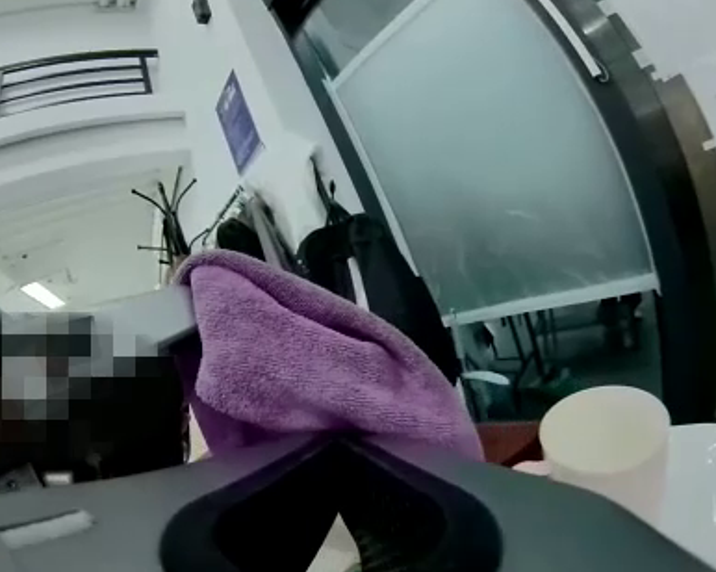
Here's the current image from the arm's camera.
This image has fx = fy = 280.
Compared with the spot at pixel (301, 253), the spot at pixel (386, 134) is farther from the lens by 0.40 m.
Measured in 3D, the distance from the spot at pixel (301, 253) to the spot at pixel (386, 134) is 0.74 m.
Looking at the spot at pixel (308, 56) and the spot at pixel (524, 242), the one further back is the spot at pixel (308, 56).
